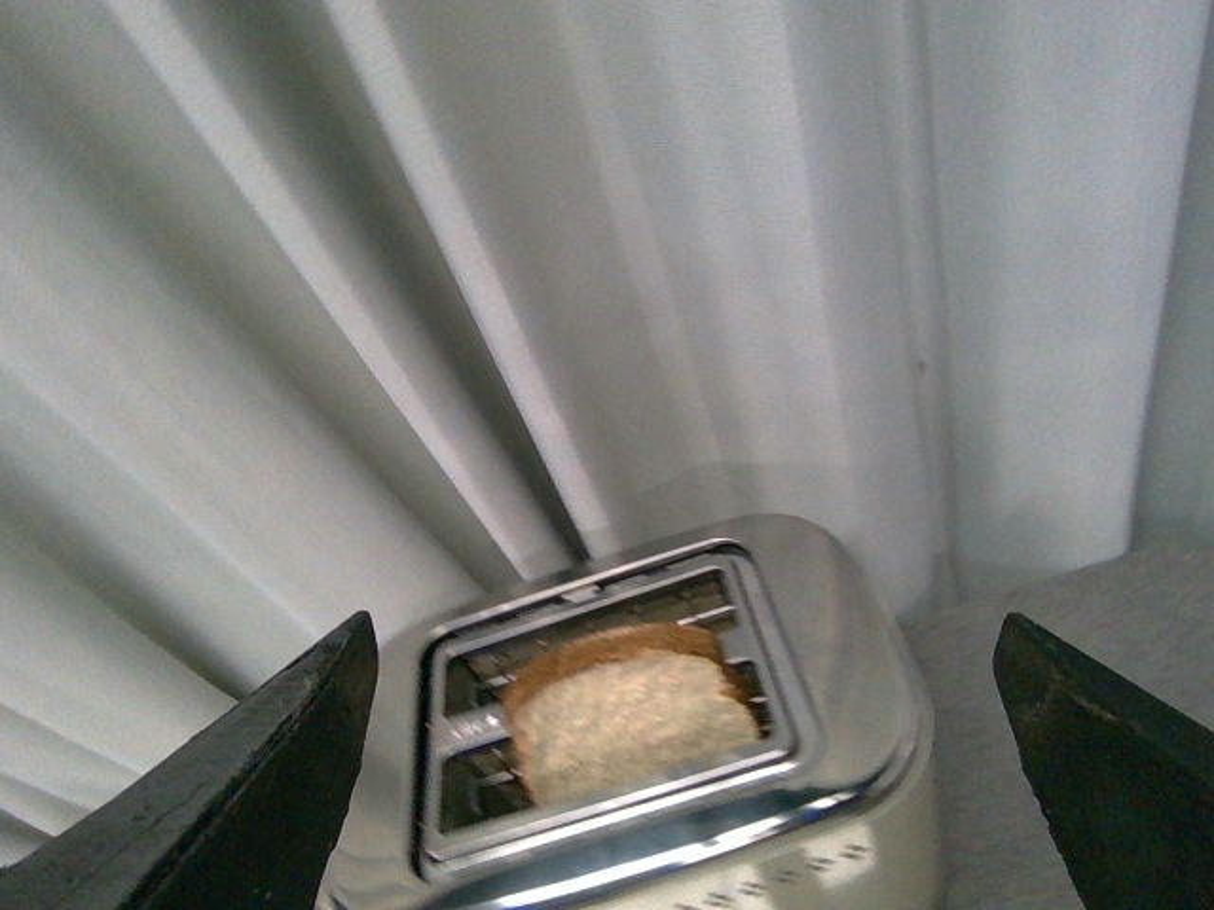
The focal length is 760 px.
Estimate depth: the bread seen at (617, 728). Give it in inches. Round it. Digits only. 12
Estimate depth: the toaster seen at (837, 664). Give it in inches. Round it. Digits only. 12
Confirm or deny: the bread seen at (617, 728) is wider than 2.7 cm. yep
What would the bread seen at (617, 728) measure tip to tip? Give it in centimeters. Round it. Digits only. 10
